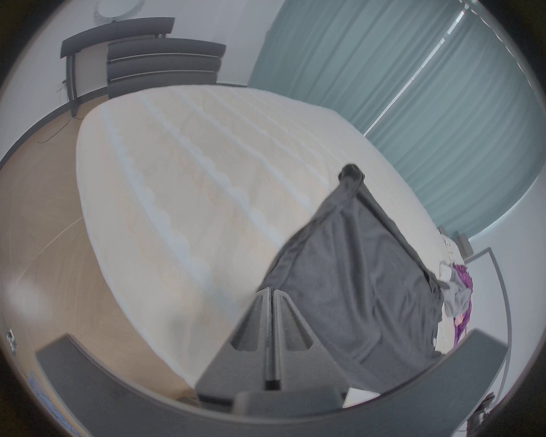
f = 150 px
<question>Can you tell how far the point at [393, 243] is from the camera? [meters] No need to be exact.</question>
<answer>0.27 metres</answer>
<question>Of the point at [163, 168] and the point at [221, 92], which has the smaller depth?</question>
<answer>the point at [163, 168]</answer>
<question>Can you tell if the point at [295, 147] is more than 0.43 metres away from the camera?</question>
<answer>nope</answer>
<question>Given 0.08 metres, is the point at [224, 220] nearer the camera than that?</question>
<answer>nope</answer>
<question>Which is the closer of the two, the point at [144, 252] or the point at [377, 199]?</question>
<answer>the point at [144, 252]</answer>
